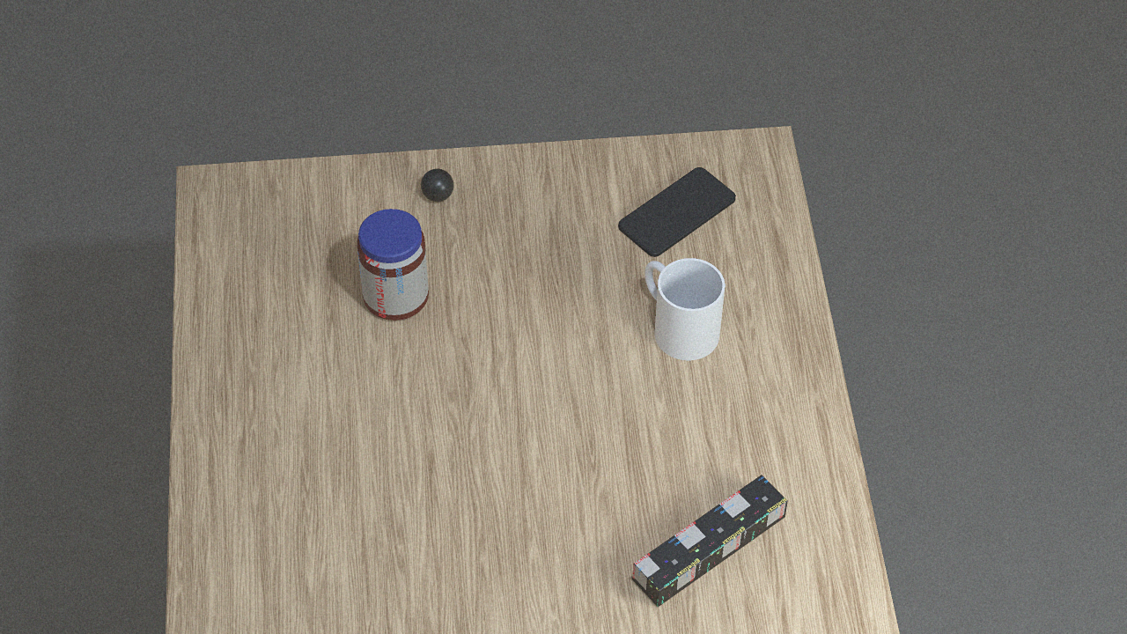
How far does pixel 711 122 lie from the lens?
12.186ft

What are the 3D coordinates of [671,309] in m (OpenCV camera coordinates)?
(0.128, -0.009, 2.488)

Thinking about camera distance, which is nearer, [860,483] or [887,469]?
[860,483]

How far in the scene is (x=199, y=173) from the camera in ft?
8.966

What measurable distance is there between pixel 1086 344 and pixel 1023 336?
0.332ft

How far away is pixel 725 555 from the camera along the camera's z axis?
2376 mm

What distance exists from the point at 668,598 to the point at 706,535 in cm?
8.2

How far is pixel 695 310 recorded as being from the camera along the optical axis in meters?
2.477

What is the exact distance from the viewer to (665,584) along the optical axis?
91.51 inches

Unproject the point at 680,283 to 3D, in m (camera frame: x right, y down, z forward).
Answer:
(0.142, -0.040, 2.557)

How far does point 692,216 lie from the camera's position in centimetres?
268.4

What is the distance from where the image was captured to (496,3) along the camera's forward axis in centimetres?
389.3

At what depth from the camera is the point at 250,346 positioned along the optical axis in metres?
2.565

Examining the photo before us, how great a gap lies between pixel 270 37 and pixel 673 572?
1.823 metres

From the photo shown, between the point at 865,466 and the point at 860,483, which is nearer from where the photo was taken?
the point at 860,483

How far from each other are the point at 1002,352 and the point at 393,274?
1.292m

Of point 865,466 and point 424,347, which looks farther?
point 865,466
